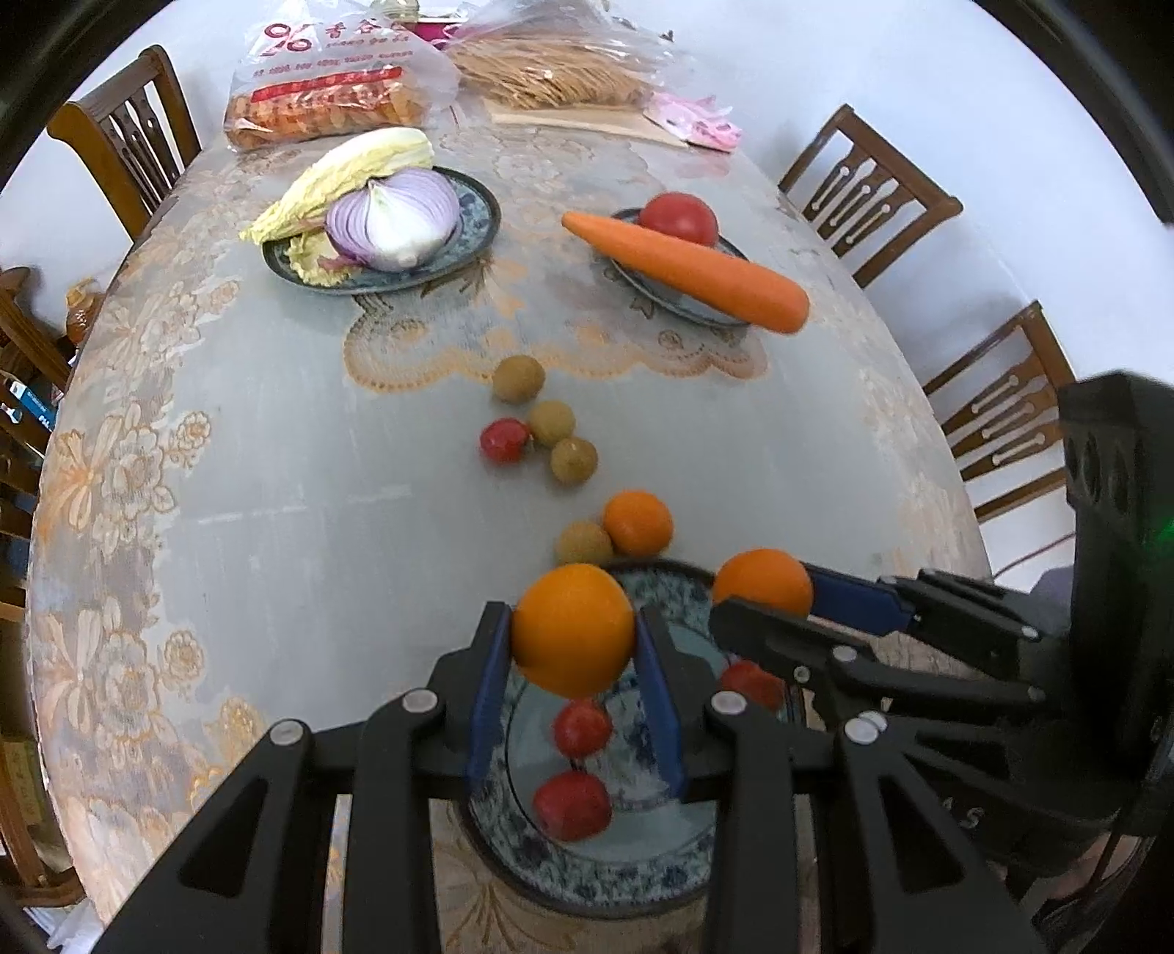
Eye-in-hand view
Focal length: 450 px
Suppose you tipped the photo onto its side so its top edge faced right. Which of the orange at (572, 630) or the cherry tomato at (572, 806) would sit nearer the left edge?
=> the cherry tomato
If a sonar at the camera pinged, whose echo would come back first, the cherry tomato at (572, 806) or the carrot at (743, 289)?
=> the cherry tomato
